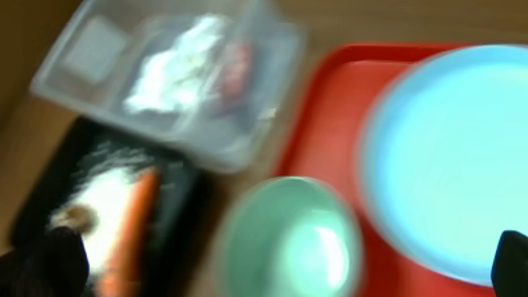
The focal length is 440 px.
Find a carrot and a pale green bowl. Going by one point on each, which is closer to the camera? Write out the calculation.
Carrot: at (119, 281), depth ≈ 41.5 cm
Pale green bowl: at (288, 253), depth ≈ 37.5 cm
Comparison: 37.5 < 41.5
Closer to the camera: pale green bowl
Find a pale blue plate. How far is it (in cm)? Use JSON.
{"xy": [508, 146], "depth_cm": 32.6}
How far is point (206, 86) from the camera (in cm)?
38.5
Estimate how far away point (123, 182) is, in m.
0.528
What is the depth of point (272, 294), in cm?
36.4
